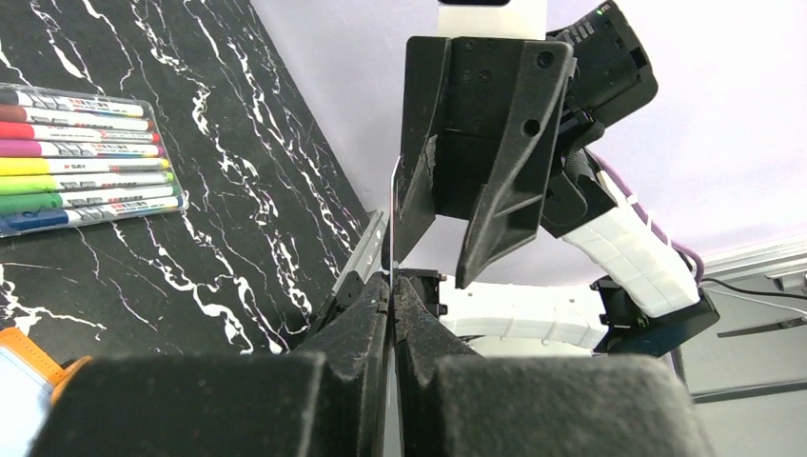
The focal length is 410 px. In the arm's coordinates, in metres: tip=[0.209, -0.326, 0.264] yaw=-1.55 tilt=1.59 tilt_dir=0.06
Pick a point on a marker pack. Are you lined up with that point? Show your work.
Marker pack: at (88, 173)
Going straight down, the gripper lands at: (24, 395)
Gap right in the picture ≈ -0.043 m (measured in the arm's xy plane; from this camera angle, the point appears right of the landing spot)
Gap up in the picture ≈ 0.149 m
Picture right, in the arm's axes = (cos(yaw), sin(yaw)) = (cos(-1.55), sin(-1.55)) = (0.021, -1.000)
Picture up, in the arm's axes = (-sin(yaw), cos(yaw)) = (1.000, 0.021)
Move = gap right × picture right + gap up × picture up = -0.043 × (0.021, -1.000) + 0.149 × (1.000, 0.021) = (0.148, 0.046) m
Target = tip + move = (0.209, -0.326) + (0.148, 0.046) = (0.357, -0.280) m
Length of the move = √(0.148² + 0.046²) = 0.155 m
Lined up (within 0.02 m)? 0.155 ≥ 0.02, so no
